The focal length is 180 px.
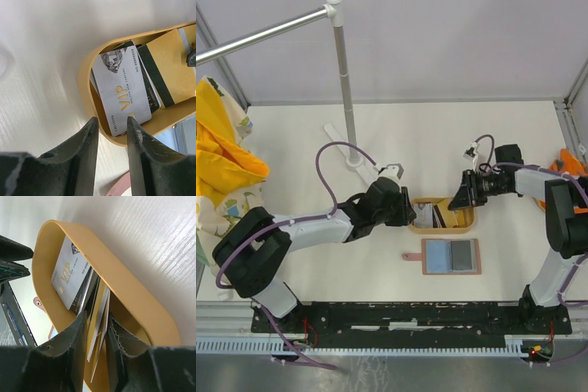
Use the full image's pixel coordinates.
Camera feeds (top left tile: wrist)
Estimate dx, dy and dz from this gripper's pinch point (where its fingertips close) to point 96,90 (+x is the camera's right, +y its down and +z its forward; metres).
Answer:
(-0.014, -0.026, 0.027)

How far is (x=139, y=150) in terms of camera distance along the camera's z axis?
0.255 feet

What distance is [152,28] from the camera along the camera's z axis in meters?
0.215

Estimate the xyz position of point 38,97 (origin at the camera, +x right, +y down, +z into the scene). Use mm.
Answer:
(-56, -1, 175)

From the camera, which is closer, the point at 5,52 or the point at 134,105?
the point at 5,52

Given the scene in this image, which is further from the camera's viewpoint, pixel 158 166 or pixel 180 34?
pixel 180 34

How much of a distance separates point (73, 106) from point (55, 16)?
0.293ft

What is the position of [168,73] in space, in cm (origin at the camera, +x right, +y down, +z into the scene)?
(8.1, -2.8, 19.6)

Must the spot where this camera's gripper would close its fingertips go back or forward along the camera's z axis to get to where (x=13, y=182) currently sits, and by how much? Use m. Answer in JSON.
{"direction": "back", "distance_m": 0.117}

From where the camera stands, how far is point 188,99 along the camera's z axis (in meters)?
0.217

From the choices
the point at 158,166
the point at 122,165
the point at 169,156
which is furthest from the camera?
the point at 122,165

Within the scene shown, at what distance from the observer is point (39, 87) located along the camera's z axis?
17.4 cm

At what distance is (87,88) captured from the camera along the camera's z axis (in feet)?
0.477

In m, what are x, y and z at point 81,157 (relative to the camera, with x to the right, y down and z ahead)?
(-0.006, 0.024, 0.072)

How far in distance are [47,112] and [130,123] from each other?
92mm

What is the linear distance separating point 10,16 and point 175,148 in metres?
0.245

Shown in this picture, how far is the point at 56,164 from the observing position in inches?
1.67

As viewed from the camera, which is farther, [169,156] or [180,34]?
[180,34]

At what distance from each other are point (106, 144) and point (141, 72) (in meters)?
0.093

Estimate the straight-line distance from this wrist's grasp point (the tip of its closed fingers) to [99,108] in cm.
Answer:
3.2

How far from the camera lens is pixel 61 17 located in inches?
6.90

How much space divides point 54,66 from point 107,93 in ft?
0.194

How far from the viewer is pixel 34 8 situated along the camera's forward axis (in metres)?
0.166

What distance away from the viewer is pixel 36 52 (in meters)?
0.170

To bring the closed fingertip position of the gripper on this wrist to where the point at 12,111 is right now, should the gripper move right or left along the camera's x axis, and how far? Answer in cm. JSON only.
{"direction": "left", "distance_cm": 9.0}

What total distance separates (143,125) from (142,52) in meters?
0.080

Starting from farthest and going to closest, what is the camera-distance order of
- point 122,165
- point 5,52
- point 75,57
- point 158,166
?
point 122,165, point 75,57, point 5,52, point 158,166
